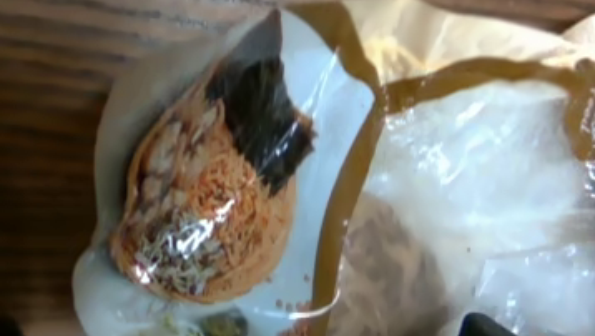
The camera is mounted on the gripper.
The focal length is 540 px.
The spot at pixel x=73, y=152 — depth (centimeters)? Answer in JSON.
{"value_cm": 10}
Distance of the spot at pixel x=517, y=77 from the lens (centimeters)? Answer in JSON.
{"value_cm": 11}
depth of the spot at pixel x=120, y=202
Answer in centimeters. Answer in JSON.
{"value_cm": 8}
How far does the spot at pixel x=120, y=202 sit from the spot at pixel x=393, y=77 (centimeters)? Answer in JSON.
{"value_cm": 5}
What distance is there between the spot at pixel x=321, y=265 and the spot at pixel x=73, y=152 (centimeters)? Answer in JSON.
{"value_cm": 5}
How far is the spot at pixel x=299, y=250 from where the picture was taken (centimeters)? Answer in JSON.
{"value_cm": 8}
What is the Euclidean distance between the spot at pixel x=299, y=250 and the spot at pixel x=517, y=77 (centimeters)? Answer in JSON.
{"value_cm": 6}
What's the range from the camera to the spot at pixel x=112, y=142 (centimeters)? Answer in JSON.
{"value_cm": 8}
